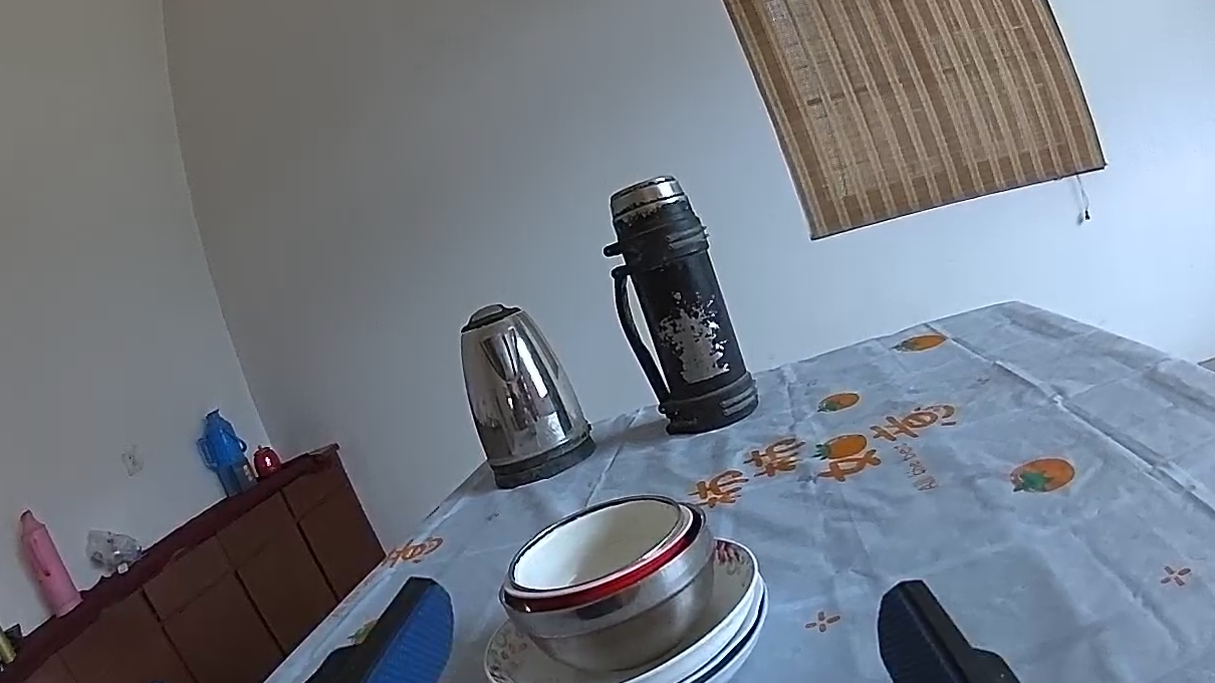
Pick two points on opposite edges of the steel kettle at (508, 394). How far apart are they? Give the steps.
Real size: about 14.9 cm
Endpoints: (471, 410), (566, 371)
Apparent size = sqrt((566 - 471)^2 + (410 - 371)^2) = 103 px
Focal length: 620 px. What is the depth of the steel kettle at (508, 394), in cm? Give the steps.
Depth = focal length * real size / apparent size = 620 * 14.9 / 103 = 89.7 cm
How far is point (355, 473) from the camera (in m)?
2.553
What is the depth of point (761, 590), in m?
0.345
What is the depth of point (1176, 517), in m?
0.288
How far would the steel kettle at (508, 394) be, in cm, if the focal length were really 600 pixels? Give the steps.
Depth = focal length * real size / apparent size = 600 * 14.9 / 103 = 86.8 cm
